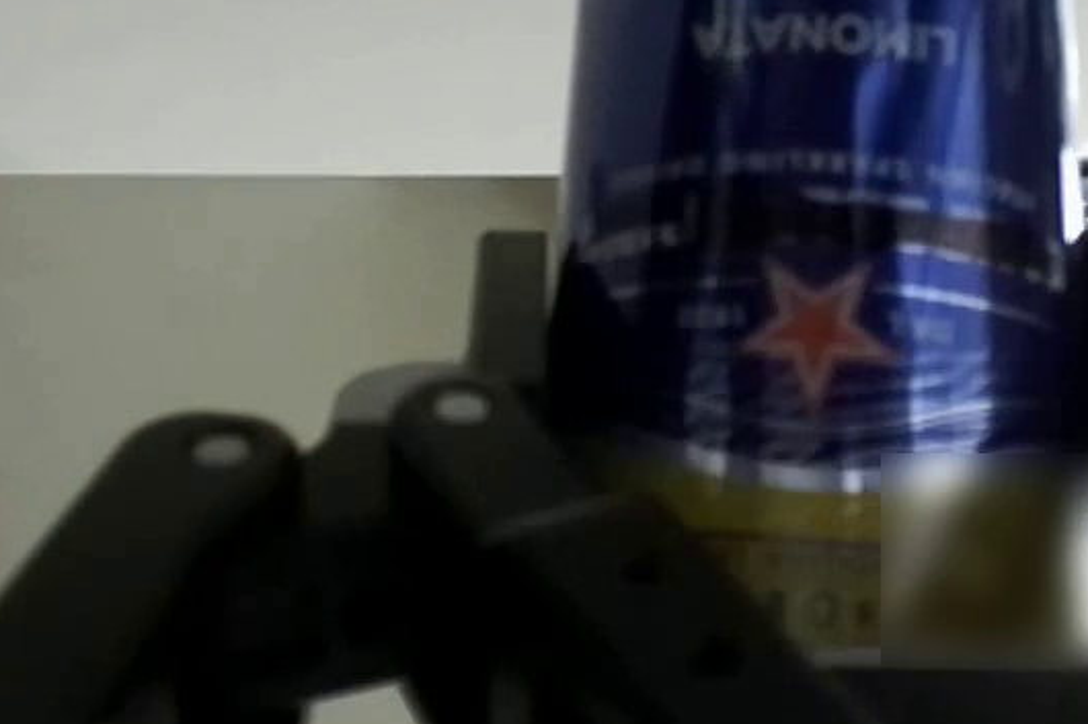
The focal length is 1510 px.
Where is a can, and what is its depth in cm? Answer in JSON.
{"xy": [807, 359], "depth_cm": 12.8}
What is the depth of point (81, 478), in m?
2.22
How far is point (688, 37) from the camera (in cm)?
14.0
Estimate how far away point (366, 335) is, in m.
2.32
